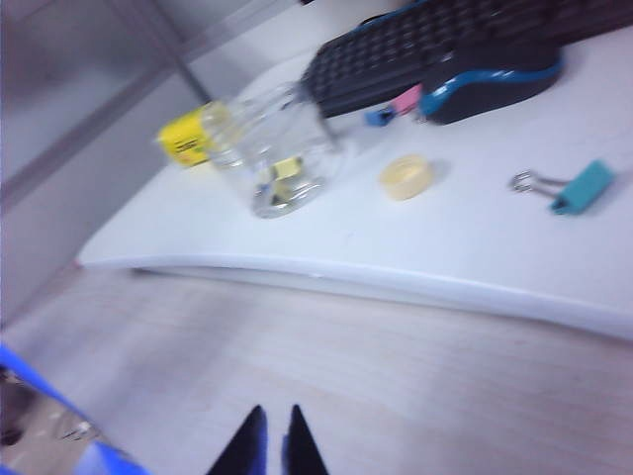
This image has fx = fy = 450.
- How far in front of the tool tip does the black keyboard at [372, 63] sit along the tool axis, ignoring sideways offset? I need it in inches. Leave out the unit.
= 15.9
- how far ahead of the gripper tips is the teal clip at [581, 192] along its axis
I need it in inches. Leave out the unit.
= 4.7
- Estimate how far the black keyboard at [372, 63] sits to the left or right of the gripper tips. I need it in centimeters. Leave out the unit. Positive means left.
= -5.0
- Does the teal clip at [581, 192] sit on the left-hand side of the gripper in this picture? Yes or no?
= no
